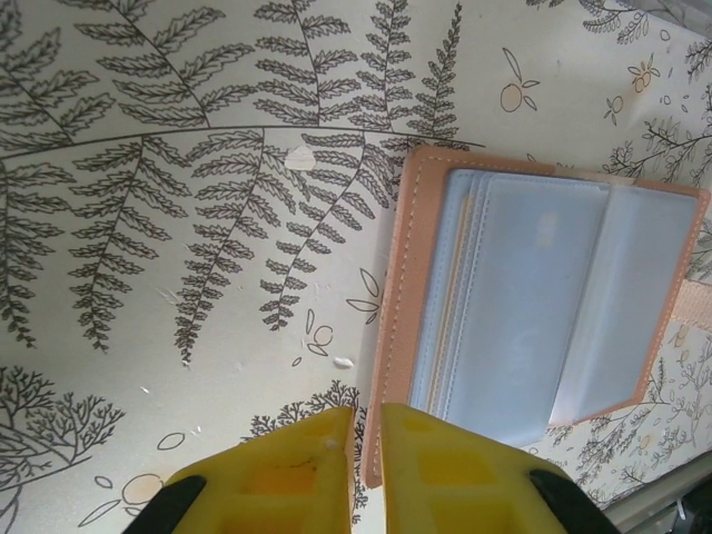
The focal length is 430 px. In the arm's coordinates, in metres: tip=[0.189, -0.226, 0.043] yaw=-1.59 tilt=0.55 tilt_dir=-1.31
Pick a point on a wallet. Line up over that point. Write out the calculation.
Wallet: pixel (537, 284)
Where the gripper would land: (309, 364)
Gap right in the picture ≈ 0.073 m
Gap up in the picture ≈ 0.014 m
Picture right, in the arm's axes = (cos(yaw), sin(yaw)) = (cos(-1.59), sin(-1.59)) = (-0.019, -1.000)
Picture up, in the arm's axes = (-sin(yaw), cos(yaw)) = (1.000, -0.019)
Move = gap right × picture right + gap up × picture up = 0.073 × (-0.019, -1.000) + 0.014 × (1.000, -0.019) = (0.013, -0.073) m
Goal = tip + move = (0.189, -0.226) + (0.013, -0.073) = (0.202, -0.299) m
Distance to move = √(0.013² + (-0.073)²) = 0.074 m
Lined up to begin with (within 0.02 m)? 0.074 ≥ 0.02, so no
